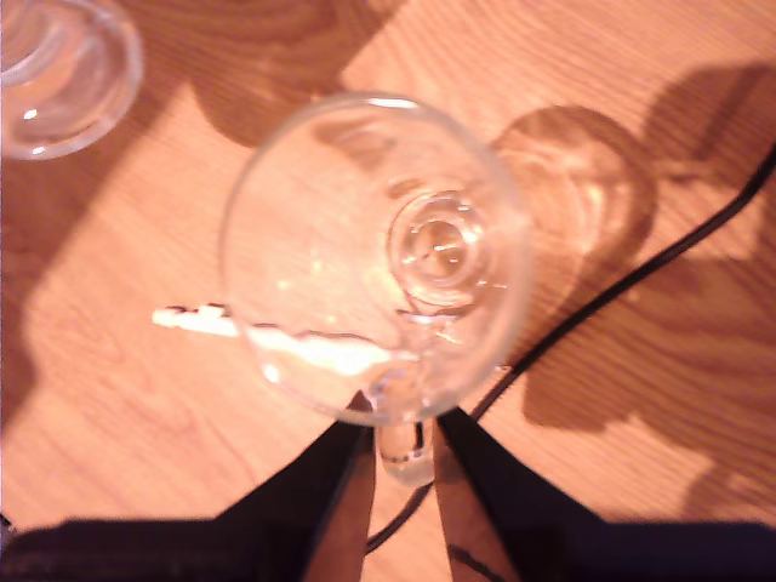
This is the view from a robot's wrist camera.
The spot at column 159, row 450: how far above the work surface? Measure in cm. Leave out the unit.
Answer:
0.0
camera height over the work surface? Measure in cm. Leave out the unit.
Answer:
21.1
